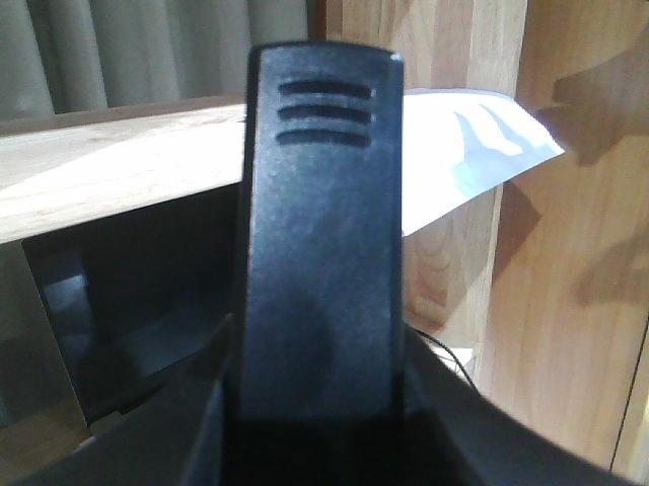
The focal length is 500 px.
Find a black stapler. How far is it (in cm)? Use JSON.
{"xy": [319, 224], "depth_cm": 9.1}
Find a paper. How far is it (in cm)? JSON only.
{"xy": [456, 152], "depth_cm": 46.4}
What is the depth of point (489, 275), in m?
0.71
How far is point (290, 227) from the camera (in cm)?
9.0
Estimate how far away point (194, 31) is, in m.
0.73
